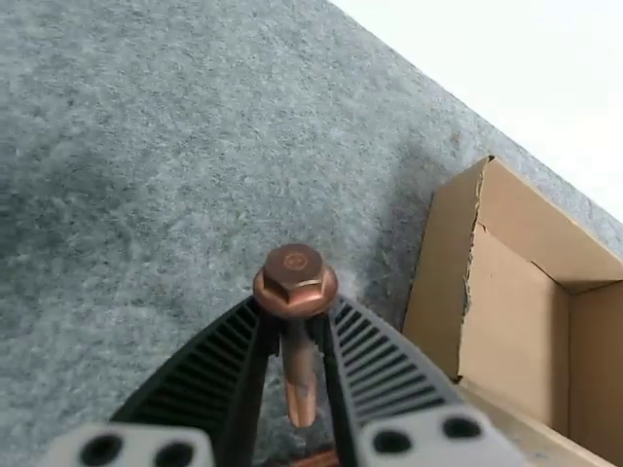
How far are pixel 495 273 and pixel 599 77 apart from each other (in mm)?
172

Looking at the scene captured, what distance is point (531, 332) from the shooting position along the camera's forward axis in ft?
1.022

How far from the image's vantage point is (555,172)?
41.8cm

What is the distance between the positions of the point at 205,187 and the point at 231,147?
0.031 m

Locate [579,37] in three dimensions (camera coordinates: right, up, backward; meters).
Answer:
(0.192, 0.140, -0.313)

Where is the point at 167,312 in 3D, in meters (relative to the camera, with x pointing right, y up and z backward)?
(-0.063, -0.035, -0.194)

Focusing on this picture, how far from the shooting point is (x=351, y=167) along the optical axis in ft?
0.932

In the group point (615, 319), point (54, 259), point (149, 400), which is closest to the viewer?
point (149, 400)

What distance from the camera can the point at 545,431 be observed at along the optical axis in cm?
21.4

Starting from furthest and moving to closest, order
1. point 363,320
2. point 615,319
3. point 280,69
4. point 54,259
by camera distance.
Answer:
point 615,319 > point 280,69 > point 54,259 > point 363,320

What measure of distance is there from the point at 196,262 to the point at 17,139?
9.2cm

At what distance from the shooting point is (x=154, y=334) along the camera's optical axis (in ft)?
0.616

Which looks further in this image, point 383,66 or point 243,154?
point 383,66

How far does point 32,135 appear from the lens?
0.193 m

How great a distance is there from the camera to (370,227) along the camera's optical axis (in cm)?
27.3

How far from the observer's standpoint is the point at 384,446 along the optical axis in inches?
2.86

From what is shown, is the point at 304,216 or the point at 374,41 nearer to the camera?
the point at 304,216

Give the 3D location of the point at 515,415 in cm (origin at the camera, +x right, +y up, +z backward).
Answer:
(9.7, -8.7, -20.9)

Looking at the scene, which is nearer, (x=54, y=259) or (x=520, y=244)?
(x=54, y=259)

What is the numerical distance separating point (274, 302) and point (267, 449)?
0.391ft

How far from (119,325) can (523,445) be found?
0.681ft

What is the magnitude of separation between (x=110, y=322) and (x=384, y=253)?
0.517 ft

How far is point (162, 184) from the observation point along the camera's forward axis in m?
0.215
